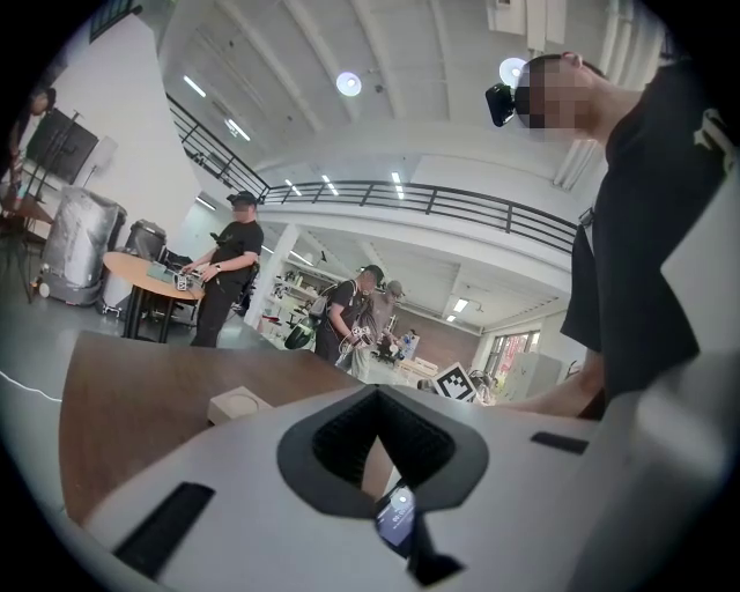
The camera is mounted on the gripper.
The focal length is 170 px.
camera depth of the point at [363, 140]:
374.2 centimetres
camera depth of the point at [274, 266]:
319.8 centimetres
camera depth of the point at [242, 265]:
130.8 centimetres
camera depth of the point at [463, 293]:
400.0 centimetres
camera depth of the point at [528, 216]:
211.6 centimetres
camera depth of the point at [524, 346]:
345.7 centimetres
